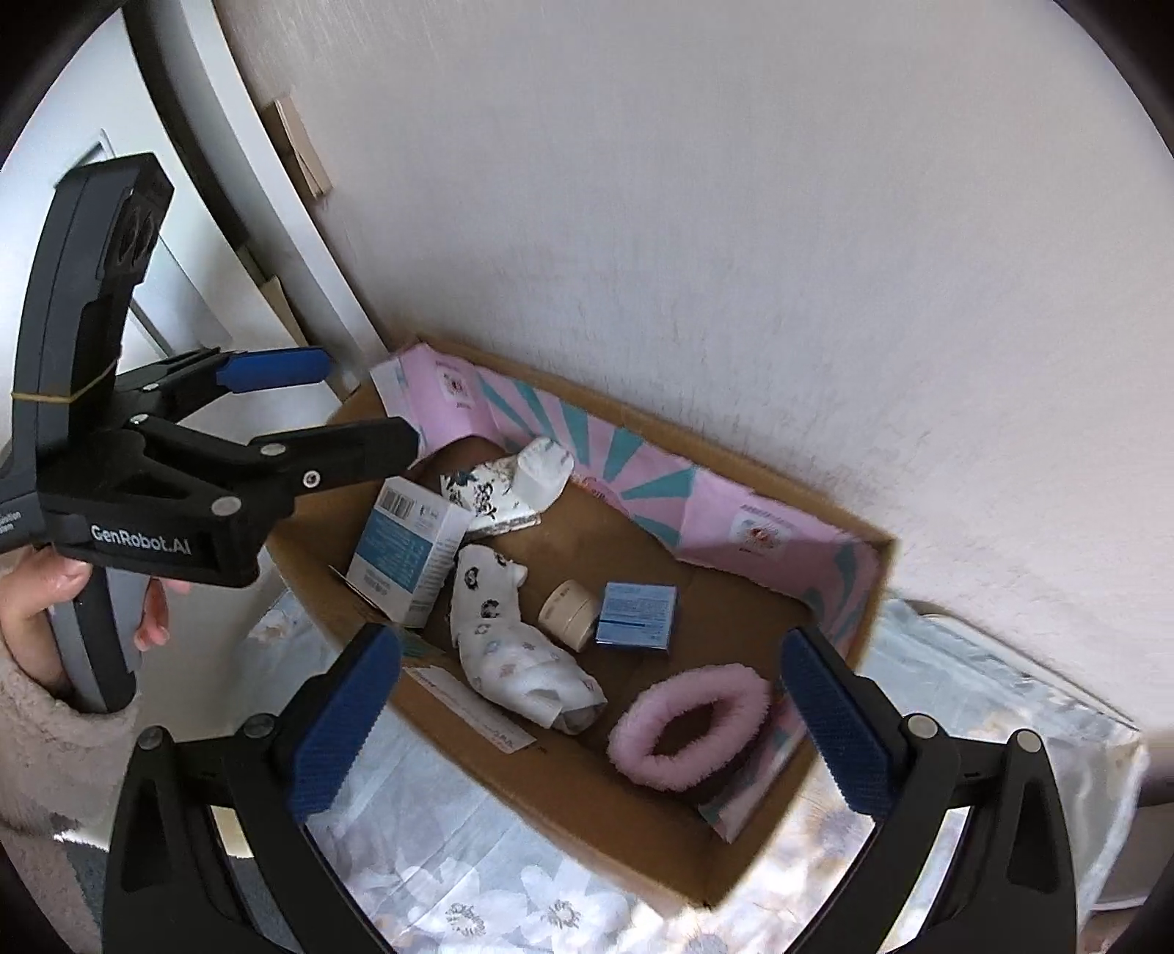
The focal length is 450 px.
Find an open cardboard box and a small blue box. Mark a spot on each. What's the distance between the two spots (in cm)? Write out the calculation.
Open cardboard box: pixel (724, 862), depth: about 11.5 cm
Small blue box: pixel (635, 616), depth: about 21.6 cm
Gap across the image: about 7.5 cm
Depth gap = 21.6 - 11.5 = 10.1 cm
Total distance = sqrt(gap across the image^2 + depth gap^2) = sqrt(7.5^2 + 10.1^2) = 12.6 cm
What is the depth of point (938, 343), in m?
0.102
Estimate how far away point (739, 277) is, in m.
0.133
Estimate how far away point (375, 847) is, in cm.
19.6
